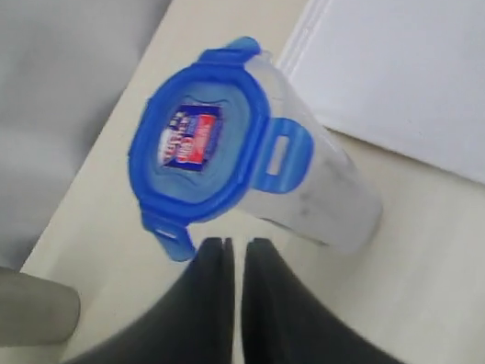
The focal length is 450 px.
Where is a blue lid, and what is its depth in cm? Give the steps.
Position in the image: (210, 102)
Endpoints: (141, 213), (254, 78)
Span in pixels = √((254 - 141)² + (213 - 78)²) = 176 px
Real span ≈ 8.8 cm
Depth = focal length × real span / span in pixels = 450 × 8.8 / 176 = 22.5 cm
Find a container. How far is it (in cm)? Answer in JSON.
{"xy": [227, 137], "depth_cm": 21.4}
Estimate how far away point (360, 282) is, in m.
0.331
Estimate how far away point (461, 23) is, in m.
0.349
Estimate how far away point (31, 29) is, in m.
0.489
